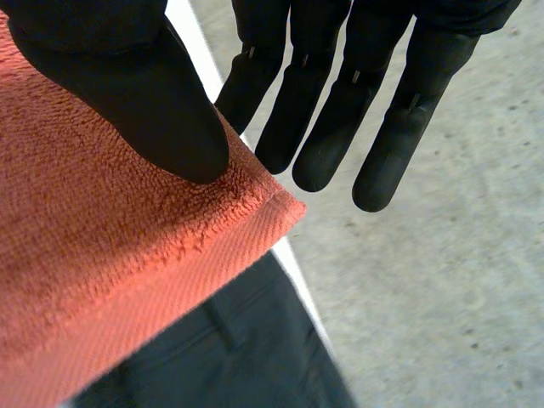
Query: What is the depth value of the dark garment near 246,349?
Options: 16 inches | 8 inches
Result: 8 inches
Query: Report the point-to-point distance between the surface at 501,350 and the dark garment near 246,349.
Options: 34 inches | 19 inches
Result: 19 inches
Query: Looking at this photo, would you say the surface at 233,340 is nearer to the camera than the surface at 382,320?
Options: No | Yes
Result: Yes
Query: For this image, determine the depth of the surface at 519,279.
Options: 18 inches | 9 inches
Result: 18 inches
